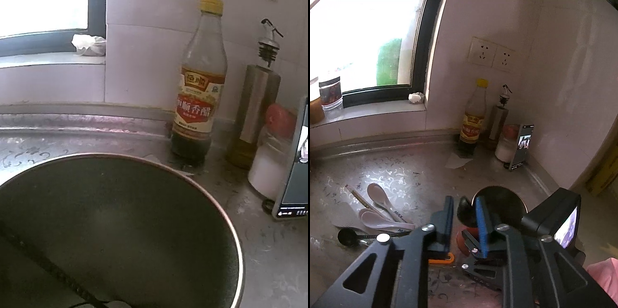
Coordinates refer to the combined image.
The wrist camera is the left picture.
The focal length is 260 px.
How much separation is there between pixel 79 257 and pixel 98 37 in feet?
1.336

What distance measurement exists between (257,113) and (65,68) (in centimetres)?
30.9

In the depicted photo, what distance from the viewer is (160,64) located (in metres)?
0.401

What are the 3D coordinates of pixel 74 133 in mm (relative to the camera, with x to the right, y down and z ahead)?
(-135, -38, 425)

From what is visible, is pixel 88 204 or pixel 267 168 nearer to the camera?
pixel 88 204

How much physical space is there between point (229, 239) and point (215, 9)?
331 millimetres

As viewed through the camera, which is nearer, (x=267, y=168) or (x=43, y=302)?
(x=43, y=302)

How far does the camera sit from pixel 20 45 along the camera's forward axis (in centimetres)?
44.6

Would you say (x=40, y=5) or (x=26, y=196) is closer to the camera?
(x=26, y=196)

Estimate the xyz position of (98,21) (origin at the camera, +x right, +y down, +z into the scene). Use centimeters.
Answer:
(-8.8, -26.1, 43.8)

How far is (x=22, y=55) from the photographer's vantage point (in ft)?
1.449

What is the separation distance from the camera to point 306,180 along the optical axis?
11.81 inches

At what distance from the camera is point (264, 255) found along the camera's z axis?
25.6 cm

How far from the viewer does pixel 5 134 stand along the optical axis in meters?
0.403

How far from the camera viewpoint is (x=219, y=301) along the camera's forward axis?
7.9 cm

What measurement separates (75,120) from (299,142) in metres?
0.349

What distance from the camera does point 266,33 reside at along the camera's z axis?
33.8 centimetres
